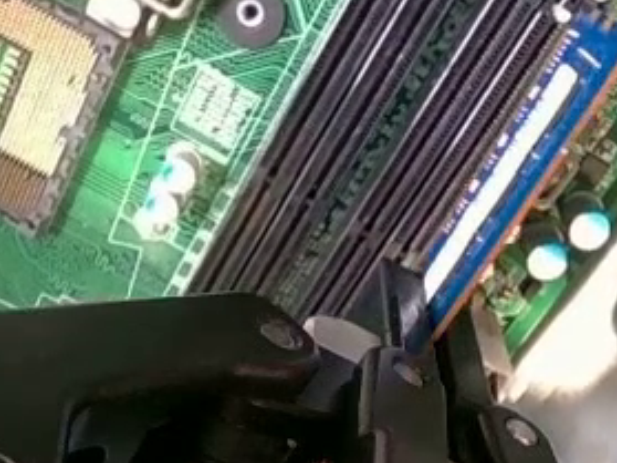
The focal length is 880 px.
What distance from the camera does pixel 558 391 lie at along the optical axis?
7.77 inches

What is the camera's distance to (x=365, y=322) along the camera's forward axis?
142 mm

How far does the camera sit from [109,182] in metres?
0.17

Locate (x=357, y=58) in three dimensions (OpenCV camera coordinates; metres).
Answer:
(0.009, -0.030, 0.157)

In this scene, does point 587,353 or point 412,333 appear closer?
point 412,333

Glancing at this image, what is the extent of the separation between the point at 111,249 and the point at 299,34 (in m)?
0.06

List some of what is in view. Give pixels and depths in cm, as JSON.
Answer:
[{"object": "green board", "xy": [222, 107], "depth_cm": 16.7}, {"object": "ram", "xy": [520, 162], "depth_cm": 13.6}]

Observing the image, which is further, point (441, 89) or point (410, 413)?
point (441, 89)

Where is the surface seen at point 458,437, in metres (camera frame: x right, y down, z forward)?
(0.021, 0.029, 0.119)

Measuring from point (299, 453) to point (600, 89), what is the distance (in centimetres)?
6.9

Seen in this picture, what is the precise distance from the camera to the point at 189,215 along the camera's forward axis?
0.17m

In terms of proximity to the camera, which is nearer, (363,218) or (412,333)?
(412,333)

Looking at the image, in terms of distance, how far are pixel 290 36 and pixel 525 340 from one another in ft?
0.26

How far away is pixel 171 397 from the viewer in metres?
0.09

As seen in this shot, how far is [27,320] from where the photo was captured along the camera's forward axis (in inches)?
3.53

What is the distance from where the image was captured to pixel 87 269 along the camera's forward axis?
0.594 feet

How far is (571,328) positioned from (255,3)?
9.6 centimetres

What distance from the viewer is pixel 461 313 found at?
0.485ft
